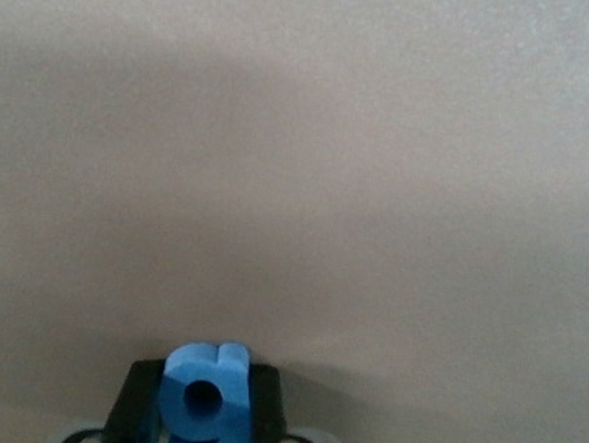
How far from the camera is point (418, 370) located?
159 mm

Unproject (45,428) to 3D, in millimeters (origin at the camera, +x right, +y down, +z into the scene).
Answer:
(-67, 56, 159)

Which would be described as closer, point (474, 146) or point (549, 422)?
point (474, 146)

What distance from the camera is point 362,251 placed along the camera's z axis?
148 millimetres

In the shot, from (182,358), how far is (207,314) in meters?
0.012

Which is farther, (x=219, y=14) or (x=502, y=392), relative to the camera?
(x=502, y=392)

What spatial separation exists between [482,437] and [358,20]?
0.370ft

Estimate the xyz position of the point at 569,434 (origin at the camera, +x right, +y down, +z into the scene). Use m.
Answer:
(0.072, 0.056, 0.168)

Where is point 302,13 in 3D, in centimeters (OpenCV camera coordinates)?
(0.2, -4.6, 13.0)

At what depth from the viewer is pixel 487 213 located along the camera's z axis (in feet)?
0.483

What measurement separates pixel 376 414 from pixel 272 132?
79mm

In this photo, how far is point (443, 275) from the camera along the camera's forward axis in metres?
0.151

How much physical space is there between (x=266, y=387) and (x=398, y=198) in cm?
5.6

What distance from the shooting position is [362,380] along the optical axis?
15.9 cm

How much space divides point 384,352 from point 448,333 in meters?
0.017

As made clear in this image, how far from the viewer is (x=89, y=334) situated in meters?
0.151

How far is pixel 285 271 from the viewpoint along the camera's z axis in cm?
14.9

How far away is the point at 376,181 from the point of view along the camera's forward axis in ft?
0.469

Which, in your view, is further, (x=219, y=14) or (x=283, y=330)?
(x=283, y=330)

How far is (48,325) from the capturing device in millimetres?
150
